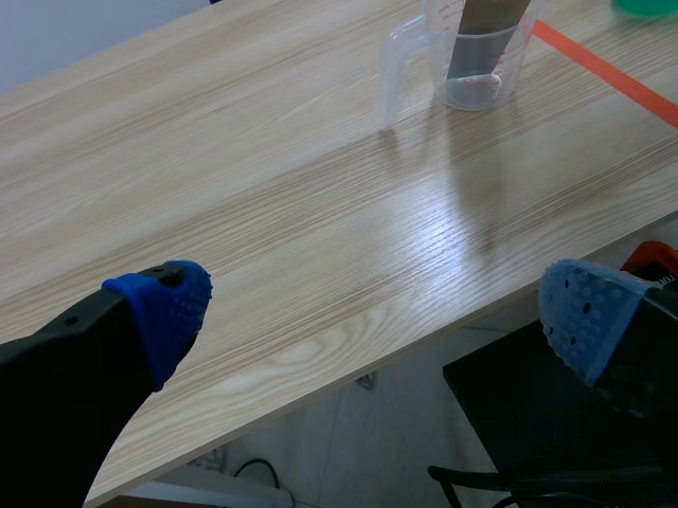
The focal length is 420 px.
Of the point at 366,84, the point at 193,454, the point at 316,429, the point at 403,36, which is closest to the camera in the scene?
the point at 193,454

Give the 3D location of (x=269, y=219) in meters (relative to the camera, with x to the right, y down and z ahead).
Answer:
(-0.062, -0.037, 0.359)

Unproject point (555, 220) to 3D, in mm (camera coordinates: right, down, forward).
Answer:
(157, -31, 304)

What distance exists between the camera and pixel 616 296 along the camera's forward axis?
0.085 metres

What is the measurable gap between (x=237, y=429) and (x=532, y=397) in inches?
13.32

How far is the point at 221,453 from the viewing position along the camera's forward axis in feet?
3.253

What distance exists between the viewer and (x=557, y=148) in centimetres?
34.0

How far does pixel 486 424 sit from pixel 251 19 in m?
0.589

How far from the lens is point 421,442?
91.9cm

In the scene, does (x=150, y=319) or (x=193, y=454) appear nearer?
(x=150, y=319)

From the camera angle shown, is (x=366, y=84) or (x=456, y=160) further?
(x=366, y=84)

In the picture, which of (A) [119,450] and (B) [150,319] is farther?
(A) [119,450]

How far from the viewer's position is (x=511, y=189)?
0.327m

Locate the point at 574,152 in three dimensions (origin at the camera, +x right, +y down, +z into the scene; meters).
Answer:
(0.188, -0.089, 0.334)

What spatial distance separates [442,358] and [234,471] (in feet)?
1.827

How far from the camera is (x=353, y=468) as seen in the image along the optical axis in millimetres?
919

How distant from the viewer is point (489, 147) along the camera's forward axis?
35.4 cm

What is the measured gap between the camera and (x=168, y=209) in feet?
1.283

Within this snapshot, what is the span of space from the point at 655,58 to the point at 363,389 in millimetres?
835

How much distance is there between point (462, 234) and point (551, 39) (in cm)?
25.7

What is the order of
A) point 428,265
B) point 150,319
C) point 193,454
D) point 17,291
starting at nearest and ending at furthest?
point 150,319
point 193,454
point 428,265
point 17,291

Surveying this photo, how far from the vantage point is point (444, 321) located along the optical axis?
280 mm

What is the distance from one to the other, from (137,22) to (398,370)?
3.058 feet
